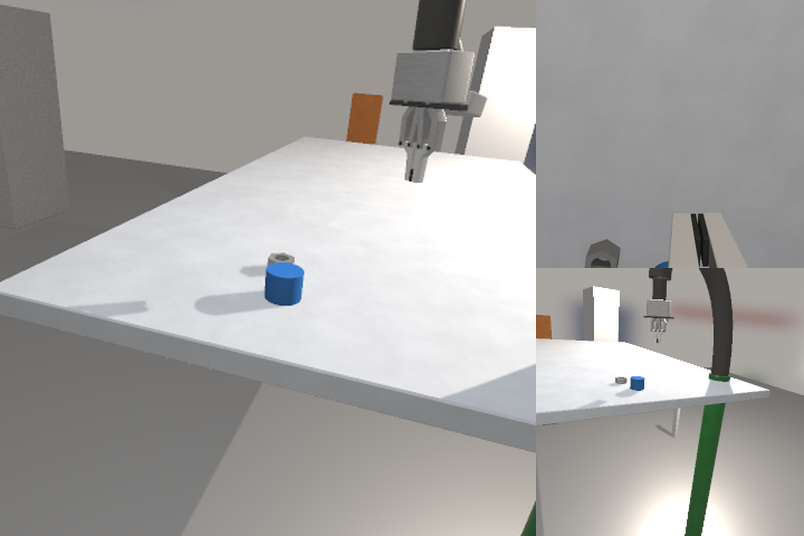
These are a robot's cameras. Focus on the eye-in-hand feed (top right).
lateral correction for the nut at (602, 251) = left
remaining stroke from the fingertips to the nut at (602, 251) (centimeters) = 11.0
